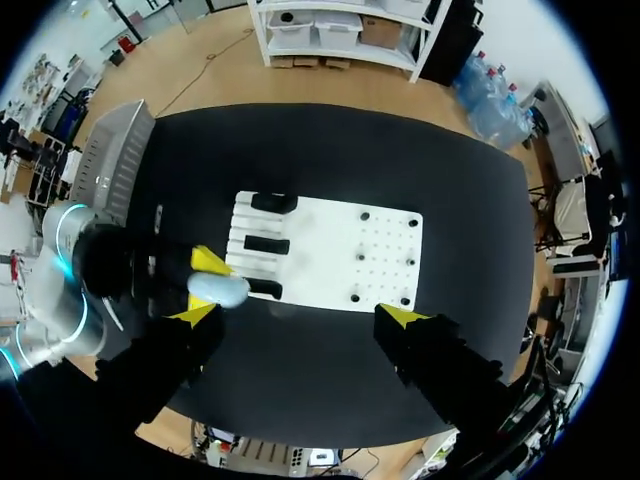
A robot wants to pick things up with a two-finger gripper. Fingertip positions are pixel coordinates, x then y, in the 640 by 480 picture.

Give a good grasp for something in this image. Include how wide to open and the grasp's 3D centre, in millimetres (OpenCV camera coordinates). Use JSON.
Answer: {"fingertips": [[267, 260], [271, 231]], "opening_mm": 41, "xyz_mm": [-53, 18, 295]}

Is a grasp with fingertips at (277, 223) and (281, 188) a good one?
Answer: Yes

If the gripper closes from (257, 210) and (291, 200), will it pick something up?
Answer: No

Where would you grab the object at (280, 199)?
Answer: [[273, 221], [279, 190]]

